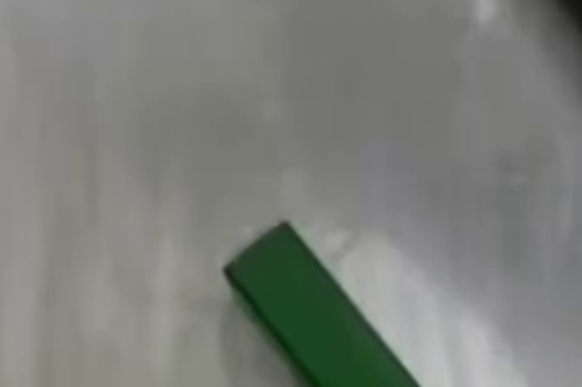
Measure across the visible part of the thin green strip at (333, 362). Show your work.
Physical size: about 1.6 cm
Opposite edges: (308, 383), (375, 329)
Apparent size = sqrt((375 - 308)^2 + (383 - 329)^2) = 86 px
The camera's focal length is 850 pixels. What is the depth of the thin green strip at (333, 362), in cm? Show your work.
Depth = focal length * physical size / apparent size = 850 * 1.6 / 86 = 15.8 cm
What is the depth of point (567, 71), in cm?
18.6
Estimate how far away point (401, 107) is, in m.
0.18
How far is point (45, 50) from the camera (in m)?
0.17
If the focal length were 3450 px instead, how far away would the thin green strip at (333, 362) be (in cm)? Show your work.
Depth = focal length * physical size / apparent size = 3450 * 1.6 / 86 = 64.2 cm
